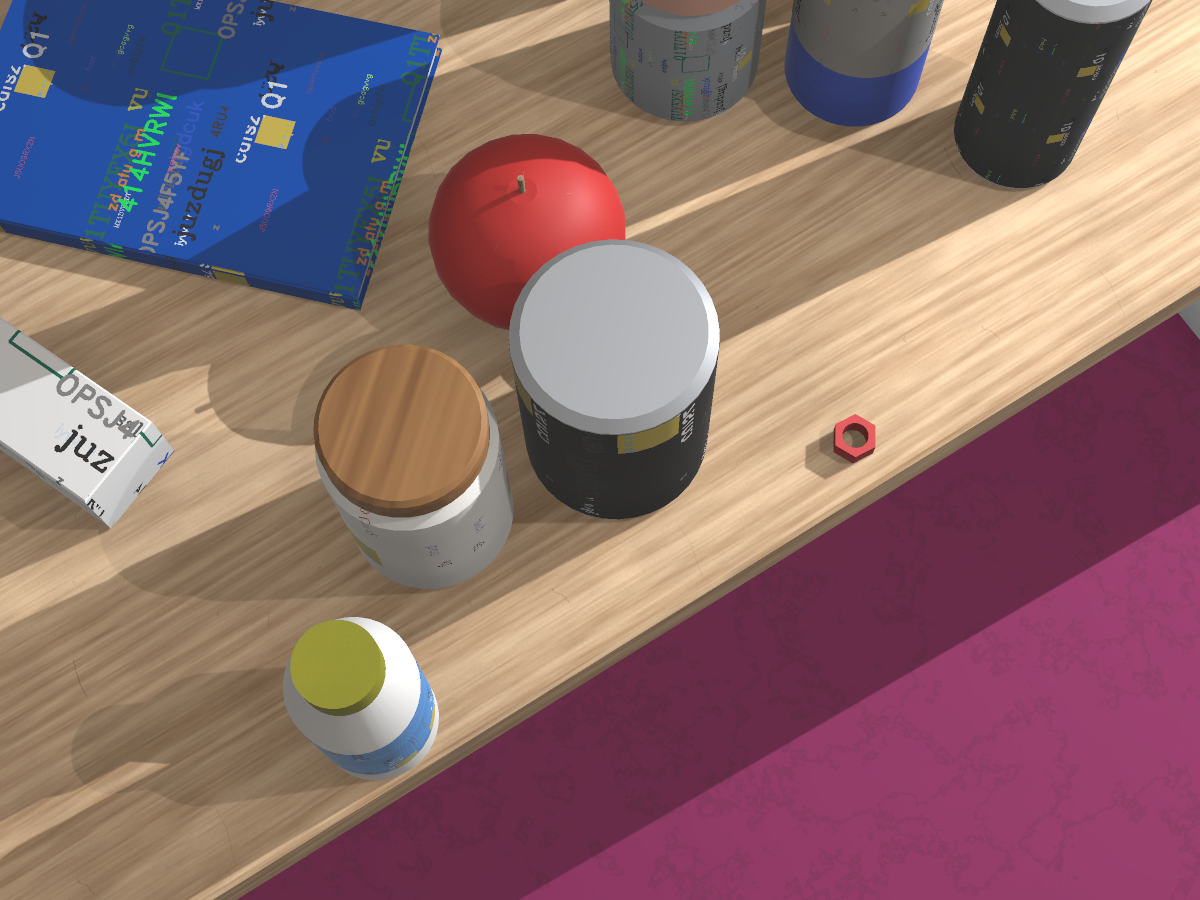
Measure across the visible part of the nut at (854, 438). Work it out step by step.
Actual span ≈ 2.0 cm
Edge pixels: (854, 414), (854, 462)
Span in pixels = 462 - 414 = 48 px
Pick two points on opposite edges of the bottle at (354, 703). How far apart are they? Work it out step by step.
Actual span ≈ 4.5 cm
Edge pixels: (314, 744), (408, 650)
Span in pixels = √((408 - 314)² + (744 - 650)²) = 133 px
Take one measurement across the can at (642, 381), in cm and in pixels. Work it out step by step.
Actual span ≈ 7.0 cm
Edge pixels: (513, 372), (713, 386)
Span in pixels = √((713 - 513)² + (386 - 372)²) = 200 px
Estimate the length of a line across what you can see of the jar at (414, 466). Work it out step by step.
Actual span ≈ 6.3 cm
Edge pixels: (338, 508), (496, 422)
Span in pixels = √((496 - 338)² + (508 - 422)²) = 180 px
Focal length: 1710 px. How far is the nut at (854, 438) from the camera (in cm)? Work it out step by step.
Distance = focal length × actual span / span in pixels = 1710 × 2.0 / 48 = 71.2 cm
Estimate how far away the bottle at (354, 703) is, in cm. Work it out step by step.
Distance = focal length × actual span / span in pixels = 1710 × 4.5 / 133 = 57.9 cm
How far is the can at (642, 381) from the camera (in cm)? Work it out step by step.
Distance = focal length × actual span / span in pixels = 1710 × 7.0 / 200 = 59.9 cm
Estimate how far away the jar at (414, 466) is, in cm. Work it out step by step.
Distance = focal length × actual span / span in pixels = 1710 × 6.3 / 180 = 59.9 cm
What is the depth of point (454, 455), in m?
0.58
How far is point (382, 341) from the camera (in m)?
0.71
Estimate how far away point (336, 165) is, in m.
0.73
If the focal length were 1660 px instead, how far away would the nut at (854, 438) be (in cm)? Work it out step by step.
Distance = focal length × actual span / span in pixels = 1660 × 2.0 / 48 = 69.2 cm
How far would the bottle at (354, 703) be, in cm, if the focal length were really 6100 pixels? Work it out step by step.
Distance = focal length × actual span / span in pixels = 6100 × 4.5 / 133 = 206.4 cm
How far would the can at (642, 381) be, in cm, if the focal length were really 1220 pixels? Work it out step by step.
Distance = focal length × actual span / span in pixels = 1220 × 7.0 / 200 = 42.7 cm
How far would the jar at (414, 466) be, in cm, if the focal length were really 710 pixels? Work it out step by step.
Distance = focal length × actual span / span in pixels = 710 × 6.3 / 180 = 24.9 cm
